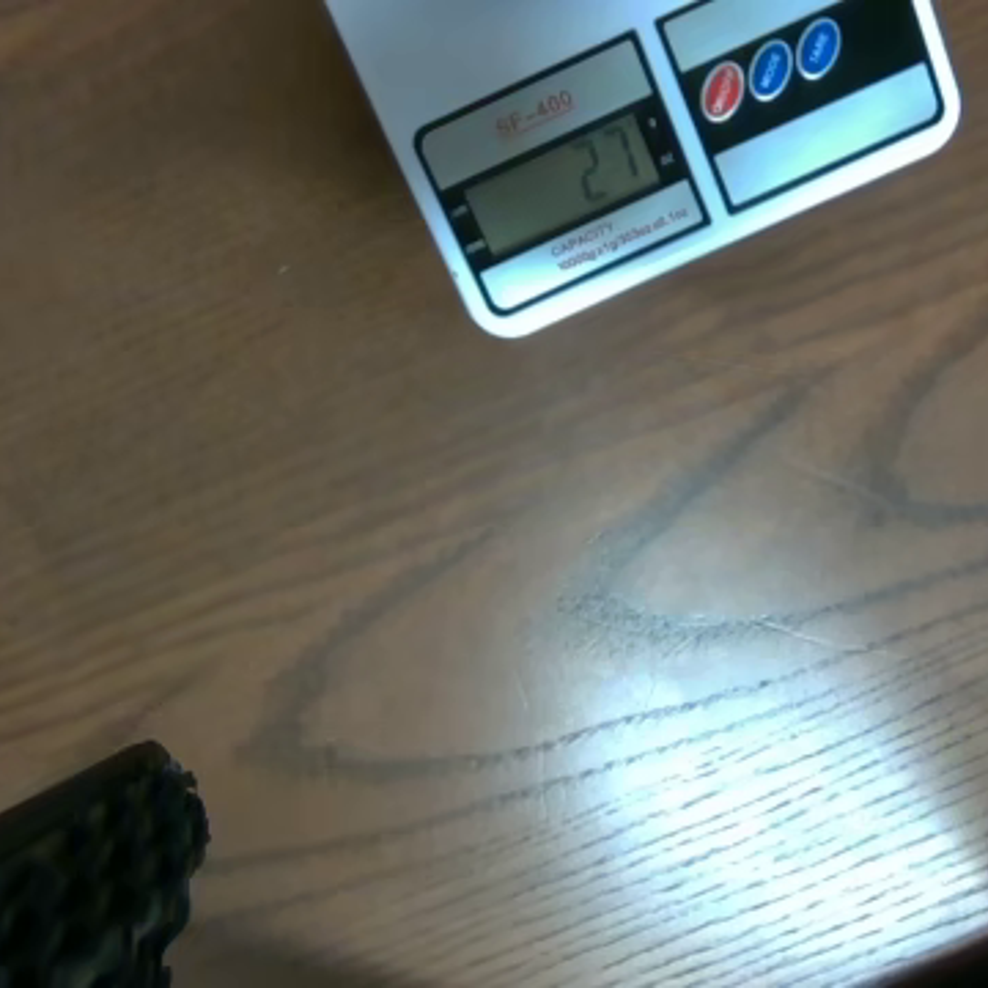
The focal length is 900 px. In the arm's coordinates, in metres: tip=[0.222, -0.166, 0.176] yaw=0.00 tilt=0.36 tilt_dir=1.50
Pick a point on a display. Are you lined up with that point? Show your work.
Display: pixel (558, 190)
Spot straight below the gripper: (588, 548)
Gap right in the image: about -0.010 m
Gap up in the image: about 0.104 m
Image right, in the arm's axes = (cos(yaw), sin(yaw)) = (cos(0.00), sin(0.00)) = (1.000, 0.000)
Image up, in the arm's axes = (-sin(yaw), cos(yaw)) = (0.000, 1.000)
Move = gap right * image right + gap up * image up = -0.010 * (1.000, 0.000) + 0.104 * (0.000, 1.000) = (-0.010, 0.104) m
New position = tip + move = (0.222, -0.166) + (-0.010, 0.104) = (0.212, -0.062) m
Length of the move = sqrt((-0.010)^2 + 0.104^2) = 0.104 m
Lined up (within 0.02 m)? 0.104 >= 0.02, so no
